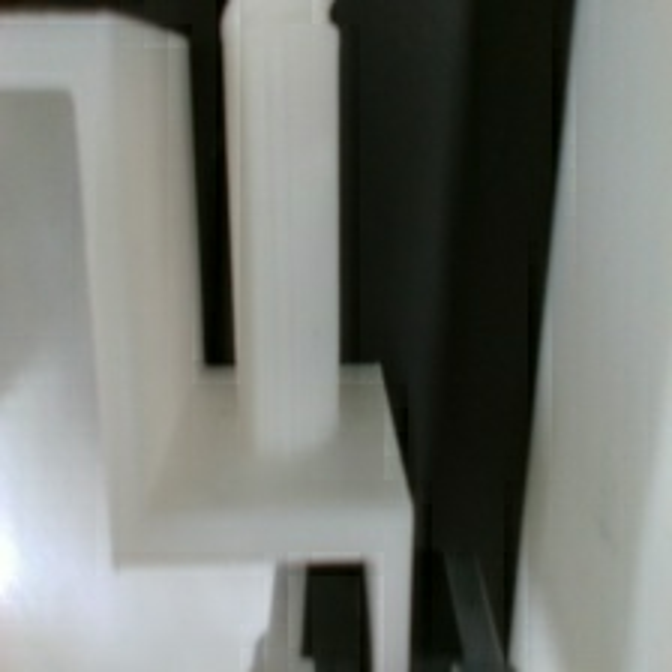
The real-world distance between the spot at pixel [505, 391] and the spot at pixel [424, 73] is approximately 4 cm.
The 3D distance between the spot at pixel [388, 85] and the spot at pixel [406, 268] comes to 2 cm.
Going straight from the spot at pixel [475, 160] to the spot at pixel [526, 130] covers 1 cm.
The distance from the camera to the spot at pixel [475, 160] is 8 cm.
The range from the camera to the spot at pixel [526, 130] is 8 cm.
